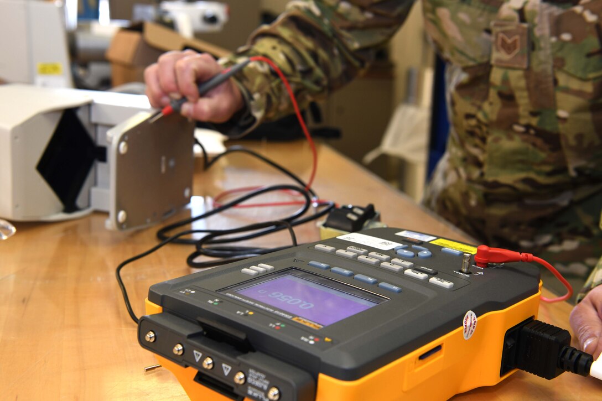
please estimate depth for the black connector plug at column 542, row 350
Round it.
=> 61 cm.
